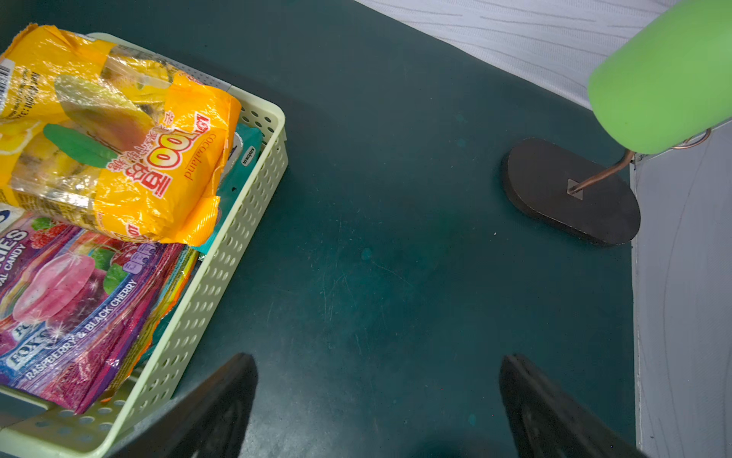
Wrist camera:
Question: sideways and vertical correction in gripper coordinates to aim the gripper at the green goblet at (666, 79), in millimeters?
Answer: Right: 198 mm, then up: 92 mm

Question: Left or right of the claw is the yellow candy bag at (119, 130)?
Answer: Left

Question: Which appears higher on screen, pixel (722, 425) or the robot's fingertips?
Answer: The robot's fingertips

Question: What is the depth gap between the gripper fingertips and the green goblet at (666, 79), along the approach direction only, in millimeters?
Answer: 136 mm

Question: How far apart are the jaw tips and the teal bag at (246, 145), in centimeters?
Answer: 27.0 cm

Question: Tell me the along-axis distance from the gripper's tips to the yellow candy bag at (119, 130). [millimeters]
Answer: 151 mm

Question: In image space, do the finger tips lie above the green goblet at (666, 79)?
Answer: No

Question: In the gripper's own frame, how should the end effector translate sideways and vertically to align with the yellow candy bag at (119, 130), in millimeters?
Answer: Left: 207 mm, then up: 58 mm

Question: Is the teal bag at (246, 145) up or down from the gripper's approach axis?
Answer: Up

